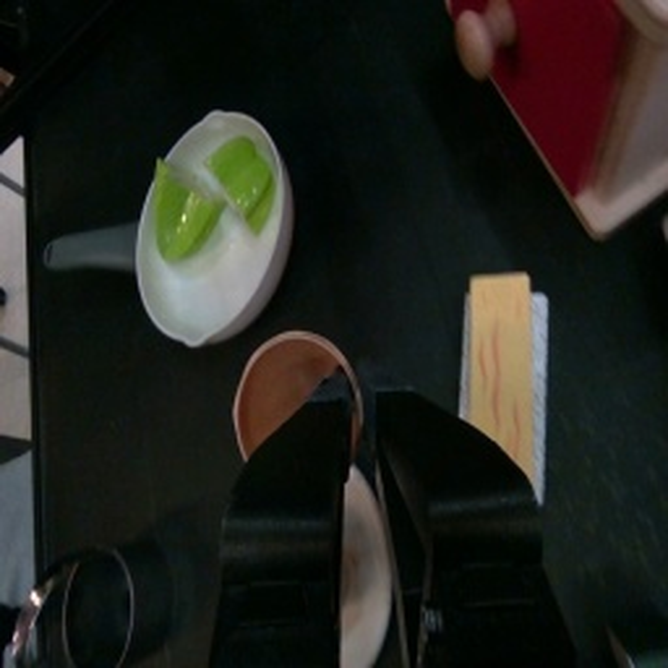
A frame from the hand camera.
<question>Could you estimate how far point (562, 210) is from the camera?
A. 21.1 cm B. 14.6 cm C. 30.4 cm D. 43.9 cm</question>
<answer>B</answer>
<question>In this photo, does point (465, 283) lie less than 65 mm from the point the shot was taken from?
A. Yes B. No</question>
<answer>B</answer>
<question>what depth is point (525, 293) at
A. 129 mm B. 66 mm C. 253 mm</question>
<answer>A</answer>
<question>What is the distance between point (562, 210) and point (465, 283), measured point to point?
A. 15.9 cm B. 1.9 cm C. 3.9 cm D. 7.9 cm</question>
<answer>C</answer>
